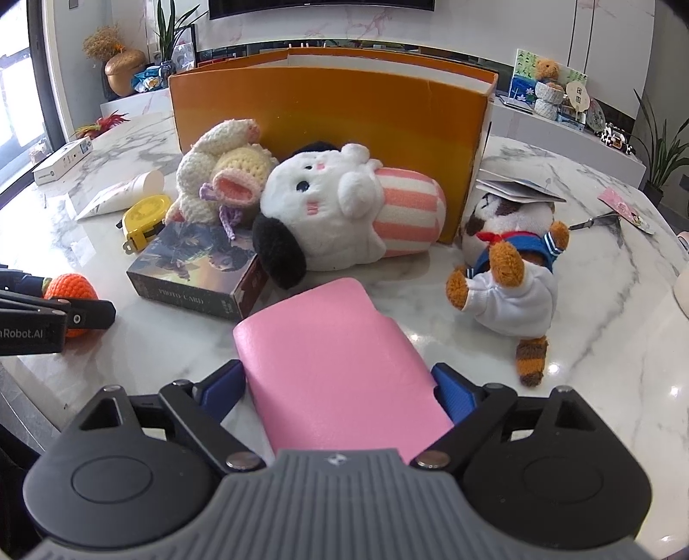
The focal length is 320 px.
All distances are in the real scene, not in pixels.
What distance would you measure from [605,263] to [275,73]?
13.24 inches

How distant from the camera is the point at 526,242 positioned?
152 mm

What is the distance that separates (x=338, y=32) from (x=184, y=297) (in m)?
1.588

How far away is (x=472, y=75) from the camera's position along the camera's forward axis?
0.978 feet

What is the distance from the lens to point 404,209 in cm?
16.9

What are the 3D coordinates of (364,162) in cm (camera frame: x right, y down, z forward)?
(1.0, -7.8, 17.7)

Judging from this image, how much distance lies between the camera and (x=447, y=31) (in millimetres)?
1132

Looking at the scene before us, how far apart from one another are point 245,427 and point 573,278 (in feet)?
0.836

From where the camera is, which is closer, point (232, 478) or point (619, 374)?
point (232, 478)

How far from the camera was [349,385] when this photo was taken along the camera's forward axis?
113 mm

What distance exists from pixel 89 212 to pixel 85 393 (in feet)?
0.759

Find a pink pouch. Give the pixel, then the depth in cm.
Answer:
(335,362), 11.9 cm

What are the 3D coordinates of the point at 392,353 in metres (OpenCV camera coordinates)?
(0.017, 0.022, 0.120)

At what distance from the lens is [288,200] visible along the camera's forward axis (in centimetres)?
16.4

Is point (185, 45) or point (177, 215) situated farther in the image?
point (185, 45)

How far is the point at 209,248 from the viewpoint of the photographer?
7.22 inches

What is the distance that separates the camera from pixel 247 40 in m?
1.115

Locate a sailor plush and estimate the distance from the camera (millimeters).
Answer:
(508, 276), 133 millimeters

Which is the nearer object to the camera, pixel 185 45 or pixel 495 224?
pixel 495 224
